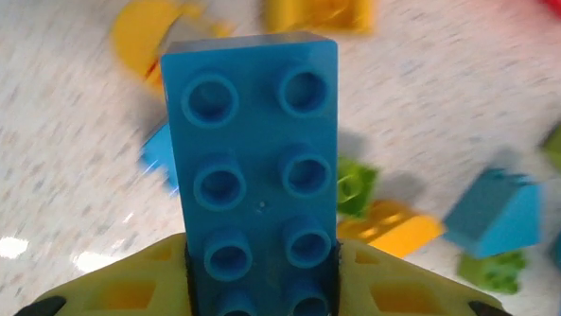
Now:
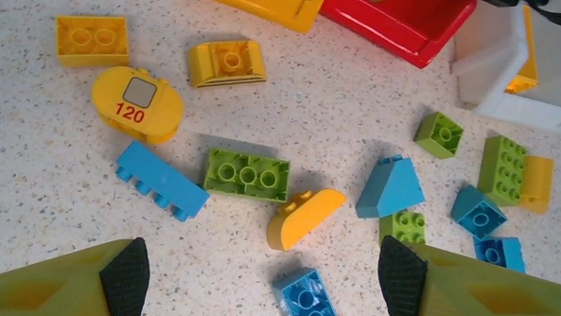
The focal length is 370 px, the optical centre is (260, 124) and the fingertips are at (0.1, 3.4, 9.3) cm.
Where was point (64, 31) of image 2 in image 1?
out of view
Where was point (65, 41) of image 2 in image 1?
out of view
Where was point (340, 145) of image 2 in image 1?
[444, 141]
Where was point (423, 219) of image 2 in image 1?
[524, 260]
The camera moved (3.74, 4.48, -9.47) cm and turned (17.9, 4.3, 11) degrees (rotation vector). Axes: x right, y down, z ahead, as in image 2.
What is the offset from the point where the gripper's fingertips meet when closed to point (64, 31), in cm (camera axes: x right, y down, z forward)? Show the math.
Match in image 1: out of view, so can't triangulate
Depth by eye ≈ 26.0 cm
Right of the camera = (x − centre x) × depth / focal length = (64 − 260) × 26.0 / 370 = -13.8 cm
Down from the camera = (y − centre y) × depth / focal length = (31 − 124) × 26.0 / 370 = -6.5 cm
From the fingertips = (right, down, depth) − fingertips = (-13.8, -6.5, 26.0) − (0.1, 3.4, 9.3) = (-13.9, -9.9, 16.7) cm
Would the fingertips close on that exact spot? no
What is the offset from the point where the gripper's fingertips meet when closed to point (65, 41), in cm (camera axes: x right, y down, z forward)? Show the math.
Match in image 1: out of view, so can't triangulate
Depth by eye ≈ 25.9 cm
Right of the camera ≈ -13.8 cm
Down from the camera ≈ -5.9 cm
From the fingertips = (right, down, depth) − fingertips = (-13.8, -5.9, 25.9) − (0.1, 3.4, 9.3) = (-13.9, -9.3, 16.6) cm
Would the fingertips close on that exact spot? no
